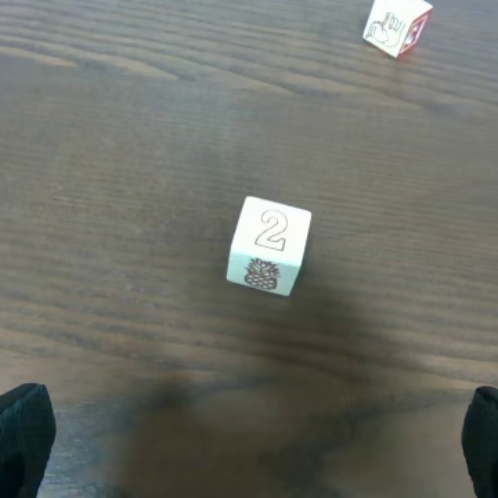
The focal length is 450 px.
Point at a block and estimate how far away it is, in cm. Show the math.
Position in the image: (269, 244)
Endpoints: (257, 289), (278, 204)
Size in pixels = sqrt((278 - 257)**2 + (289 - 204)**2) = 88 px
Actual size ~ 4.0 cm
Distance = focal length * actual size / size in pixels = 450 * 4.0 / 88 = 20.5 cm
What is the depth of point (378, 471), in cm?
17.6
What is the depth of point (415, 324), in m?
0.21
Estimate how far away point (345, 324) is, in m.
0.21
